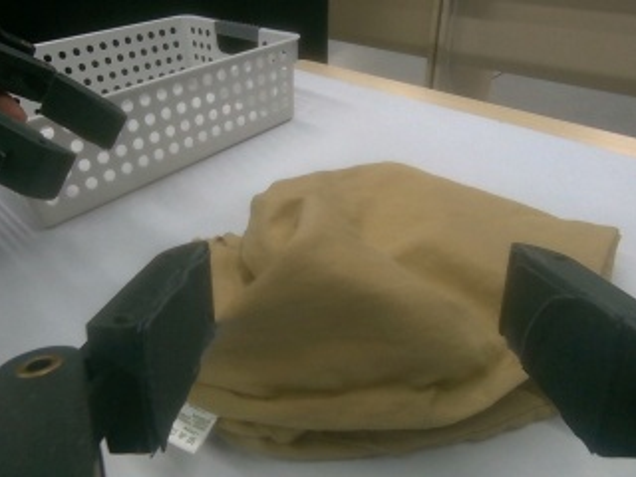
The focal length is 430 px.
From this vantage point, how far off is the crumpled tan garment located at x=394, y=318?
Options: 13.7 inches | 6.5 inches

6.5 inches

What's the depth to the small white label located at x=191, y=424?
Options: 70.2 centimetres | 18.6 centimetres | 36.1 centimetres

18.6 centimetres

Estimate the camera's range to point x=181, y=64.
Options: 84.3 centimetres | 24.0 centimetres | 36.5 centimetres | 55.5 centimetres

55.5 centimetres

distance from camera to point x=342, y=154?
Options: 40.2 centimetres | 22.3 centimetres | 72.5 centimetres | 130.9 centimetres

40.2 centimetres

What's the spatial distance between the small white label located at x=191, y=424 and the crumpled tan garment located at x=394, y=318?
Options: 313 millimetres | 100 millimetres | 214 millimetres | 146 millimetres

100 millimetres

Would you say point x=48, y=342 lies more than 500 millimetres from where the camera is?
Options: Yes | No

No

